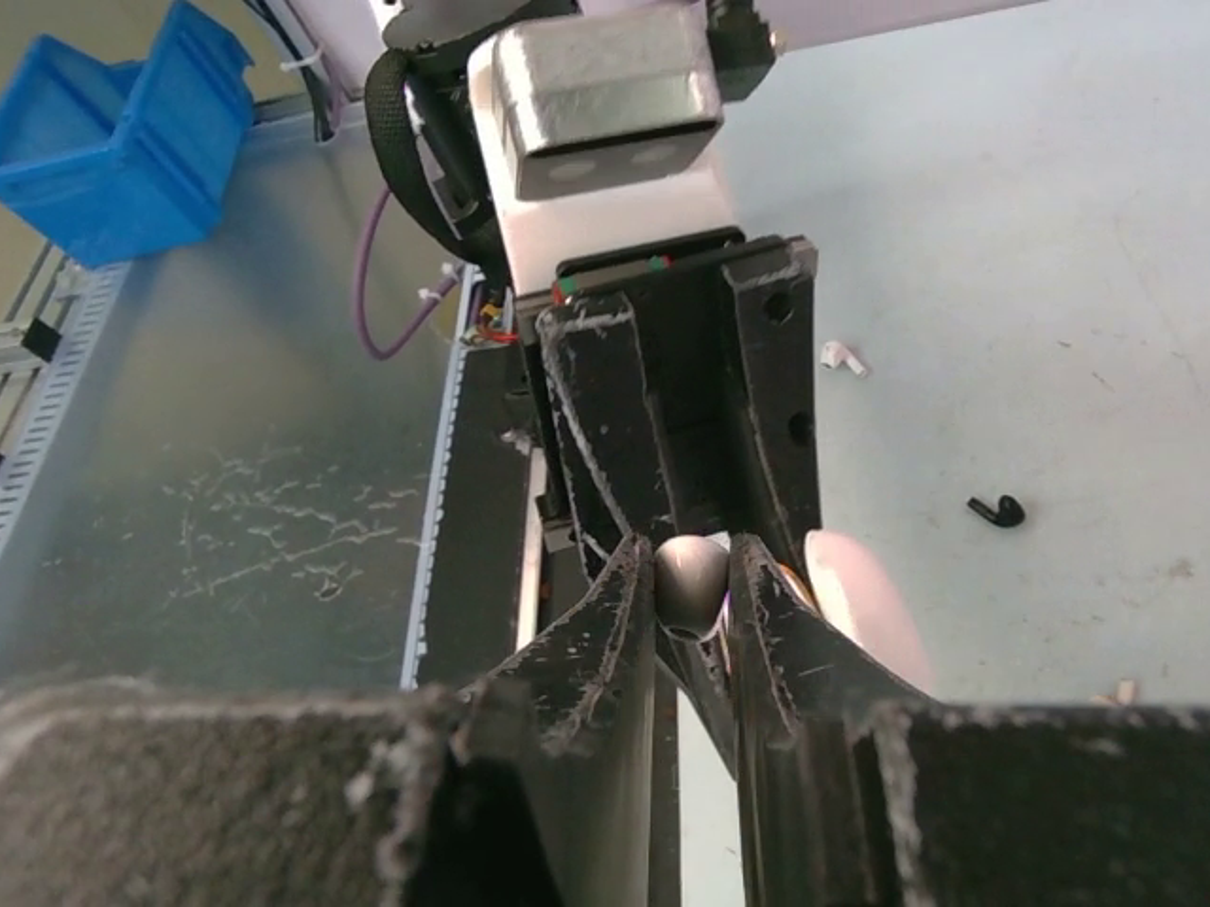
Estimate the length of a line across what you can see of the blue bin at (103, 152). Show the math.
Real size ≈ 20.4 cm
Opposite edges: (20, 66), (224, 186)
Apparent size = √((224 - 20)² + (186 - 66)²) = 237 px
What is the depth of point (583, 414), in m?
0.191
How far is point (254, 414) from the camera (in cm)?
60.2
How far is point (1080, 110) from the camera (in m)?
0.596
